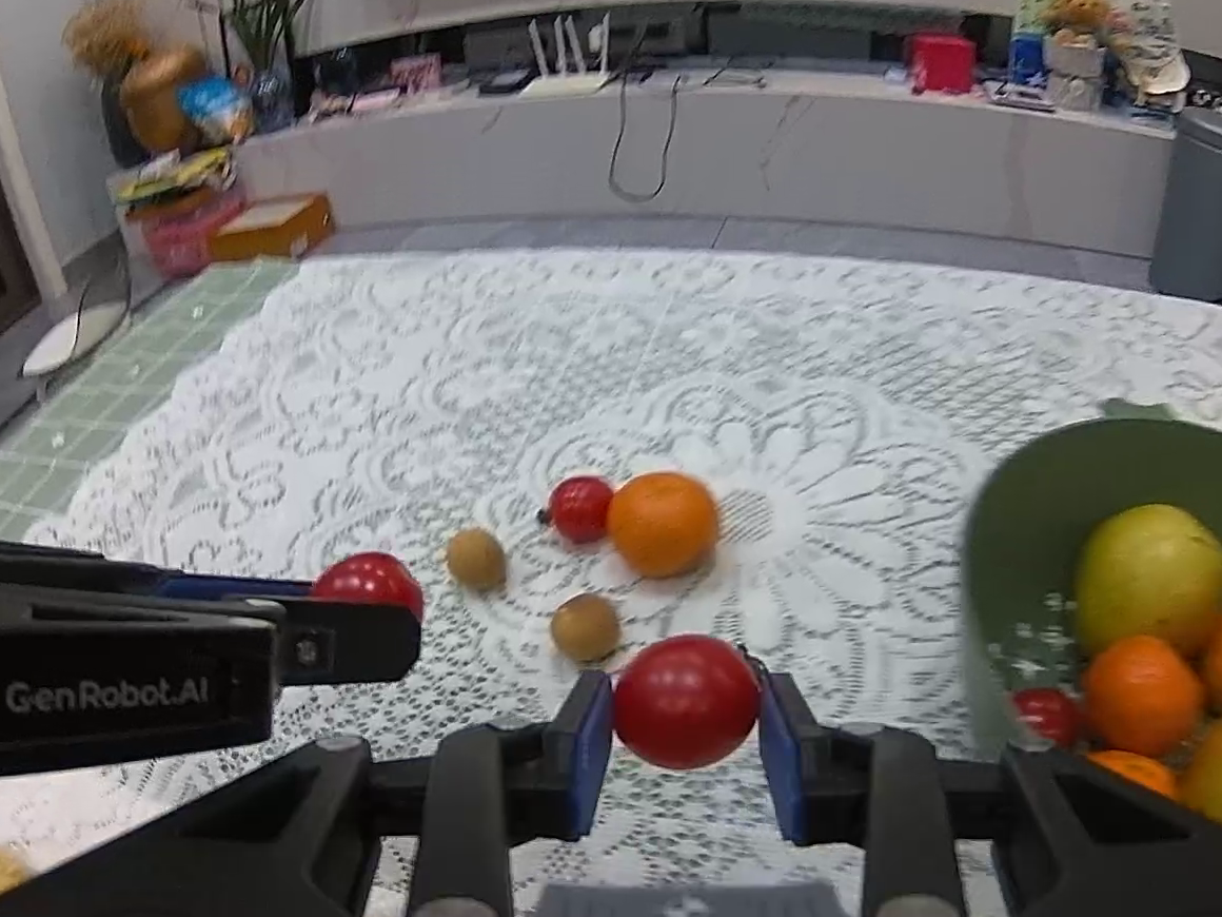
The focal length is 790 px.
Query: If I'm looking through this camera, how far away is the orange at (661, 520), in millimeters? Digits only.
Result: 326
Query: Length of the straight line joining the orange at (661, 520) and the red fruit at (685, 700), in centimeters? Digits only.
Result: 18.6
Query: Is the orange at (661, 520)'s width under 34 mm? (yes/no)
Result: No
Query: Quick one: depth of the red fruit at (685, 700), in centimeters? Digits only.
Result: 14.2
